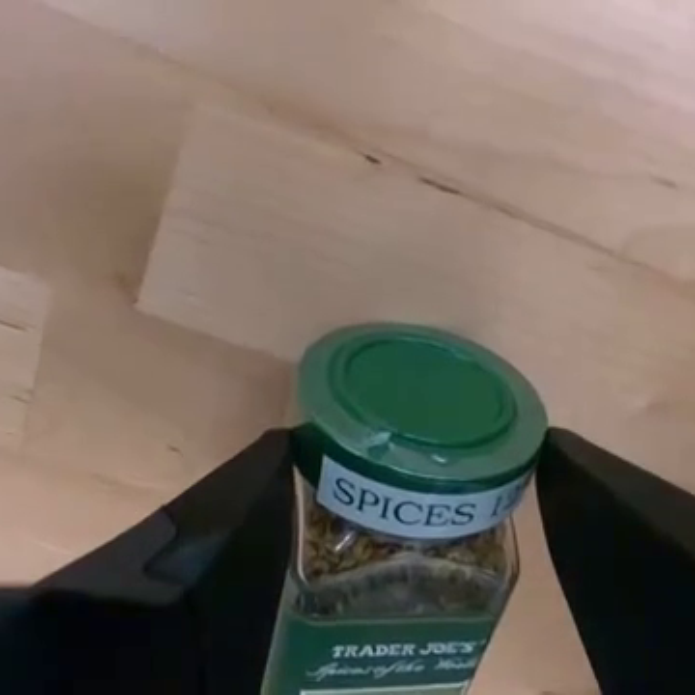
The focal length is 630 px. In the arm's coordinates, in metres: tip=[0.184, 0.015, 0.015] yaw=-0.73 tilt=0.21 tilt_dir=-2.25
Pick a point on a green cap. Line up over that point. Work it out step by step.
Green cap: at (421, 396)
Spot straight below the gripper: (428, 455)
Error right in the image ≈ -0.001 m
Error up in the image ≈ 0.010 m
Image right, in the arm's axes = (cos(yaw), sin(yaw)) = (cos(-0.73), sin(-0.73)) = (0.745, -0.667)
Image up, in the arm's axes = (-sin(yaw), cos(yaw)) = (0.667, 0.745)
Move = error right * image right + error up * image up = -0.001 * (0.745, -0.667) + 0.010 * (0.667, 0.745) = (0.006, 0.008) m
Target = tip + move = (0.184, 0.015) + (0.006, 0.008) = (0.190, 0.023) m
Distance to move = sqrt(0.006^2 + 0.008^2) = 0.010 m
Lined up before the move (within 0.02 m)? 0.010 < 0.02, so yes
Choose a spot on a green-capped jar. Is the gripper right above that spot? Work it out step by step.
Green-capped jar: at (416, 483)
Spot straight below the gripper: (428, 455)
Error right in the image ≈ -0.003 m
Error up in the image ≈ 0.008 m, after correcting for the viewing angle (in raw pixels, the point is below the landing spot)
Image right, in the arm's axes = (cos(yaw), sin(yaw)) = (cos(-0.73), sin(-0.73)) = (0.745, -0.667)
Image up, in the arm's axes = (-sin(yaw), cos(yaw)) = (0.667, 0.745)
Move = error right * image right + error up * image up = -0.003 * (0.745, -0.667) + 0.008 * (0.667, 0.745) = (0.003, 0.008) m
Target = tip + move = (0.184, 0.015) + (0.003, 0.008) = (0.187, 0.023) m
Distance to move = sqrt(0.003^2 + 0.008^2) = 0.009 m
Lined up (within 0.02 m)? 0.009 < 0.02, so yes
